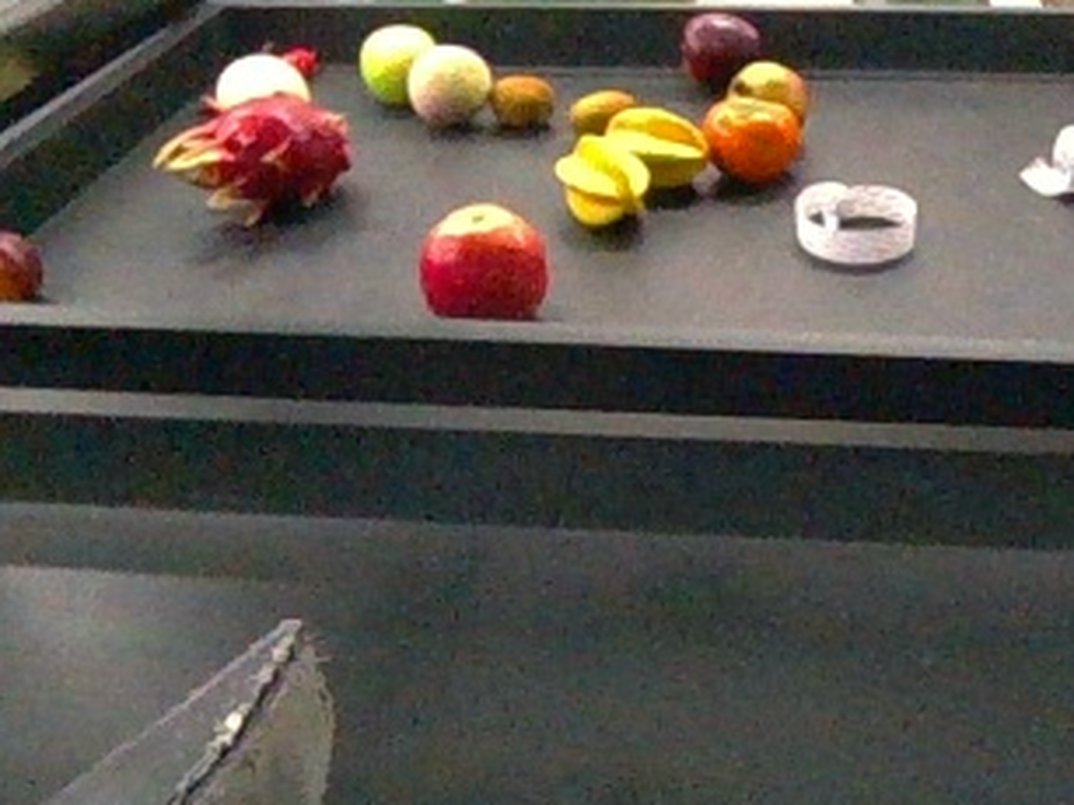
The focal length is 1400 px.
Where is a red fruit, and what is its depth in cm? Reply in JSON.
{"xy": [264, 152], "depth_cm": 118.7}
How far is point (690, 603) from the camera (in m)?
0.779
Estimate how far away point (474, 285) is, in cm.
101.4
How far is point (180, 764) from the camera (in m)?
0.081
